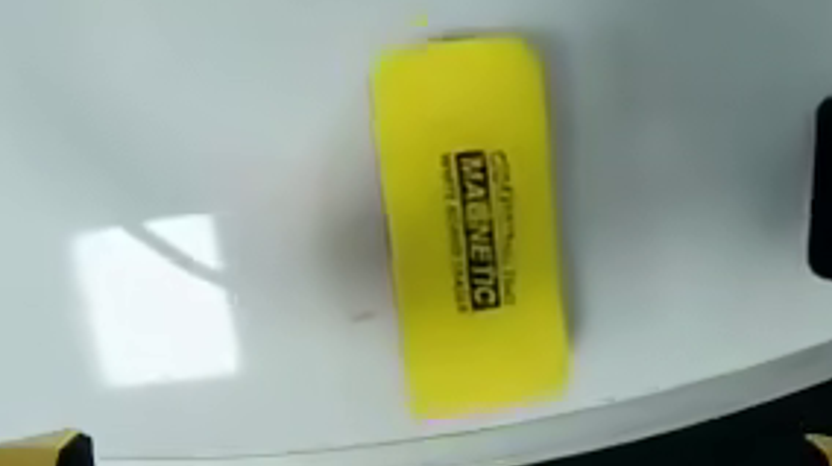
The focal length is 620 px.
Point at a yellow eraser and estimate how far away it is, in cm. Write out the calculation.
Location: (458, 106)
Endpoints: (450, 42), (494, 409)
Apparent size = sqrt((494 - 450)**2 + (409 - 42)**2) = 370 px
Real size ~ 10.9 cm
Distance = focal length * real size / apparent size = 620 * 10.9 / 370 = 18.3 cm
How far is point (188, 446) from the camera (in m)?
0.20
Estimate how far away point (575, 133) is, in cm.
20.3
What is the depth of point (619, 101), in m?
0.20
